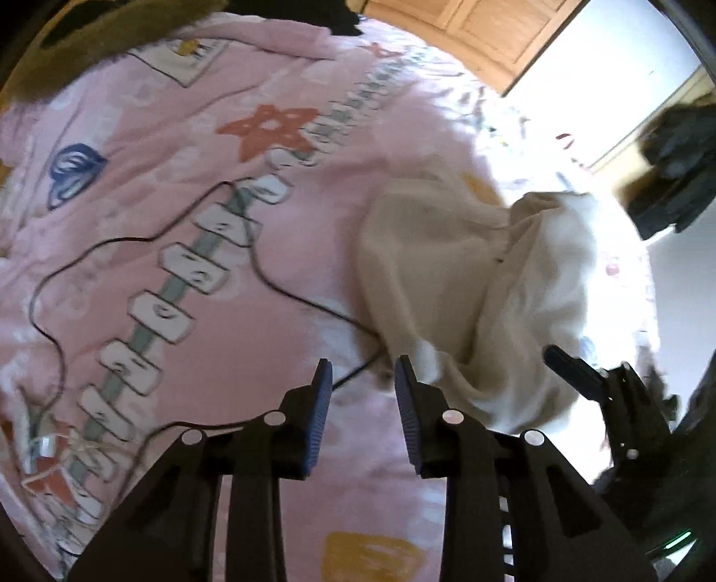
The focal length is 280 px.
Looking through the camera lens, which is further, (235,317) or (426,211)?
(426,211)

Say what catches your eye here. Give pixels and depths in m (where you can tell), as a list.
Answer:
- thin black cable (133, 239)
- beige knit garment (452, 287)
- pink printed bedspread (178, 179): 0.262 m

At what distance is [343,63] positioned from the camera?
0.48 metres

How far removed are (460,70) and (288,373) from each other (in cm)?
110.6

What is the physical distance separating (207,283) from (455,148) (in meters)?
0.48

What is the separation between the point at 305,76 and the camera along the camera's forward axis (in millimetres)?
415

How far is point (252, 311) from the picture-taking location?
0.778 feet

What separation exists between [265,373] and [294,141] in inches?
11.85

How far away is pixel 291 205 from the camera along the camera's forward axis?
29.1cm

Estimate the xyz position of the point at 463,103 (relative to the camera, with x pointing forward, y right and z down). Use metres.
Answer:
(0.579, 0.281, -0.505)

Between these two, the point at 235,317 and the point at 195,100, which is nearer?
the point at 235,317

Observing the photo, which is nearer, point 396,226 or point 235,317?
point 235,317

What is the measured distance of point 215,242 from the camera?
0.25 meters

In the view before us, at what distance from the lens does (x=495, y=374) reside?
203mm

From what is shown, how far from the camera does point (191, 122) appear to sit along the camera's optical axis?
0.29m

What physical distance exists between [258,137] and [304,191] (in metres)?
0.12

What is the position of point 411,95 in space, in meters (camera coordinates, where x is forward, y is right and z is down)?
(0.495, 0.117, -0.435)

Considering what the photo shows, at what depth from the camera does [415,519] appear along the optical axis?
8.07 inches
